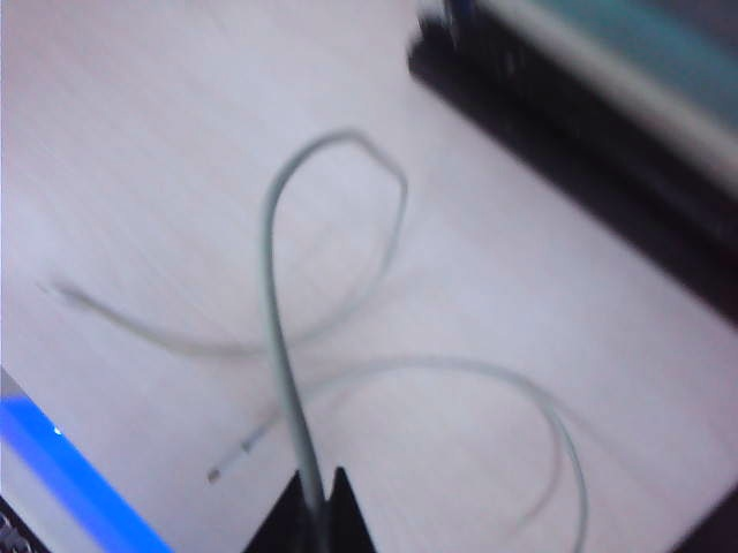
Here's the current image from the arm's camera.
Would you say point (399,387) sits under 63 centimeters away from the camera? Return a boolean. True
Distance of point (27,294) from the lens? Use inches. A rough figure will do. Roughly 14 inches.
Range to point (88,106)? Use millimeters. Roughly 382 millimeters.
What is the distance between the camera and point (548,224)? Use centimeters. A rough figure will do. Roughly 32 centimeters.
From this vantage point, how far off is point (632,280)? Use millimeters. Roughly 306 millimeters.
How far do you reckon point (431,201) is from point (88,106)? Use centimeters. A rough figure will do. Roughly 26 centimeters.
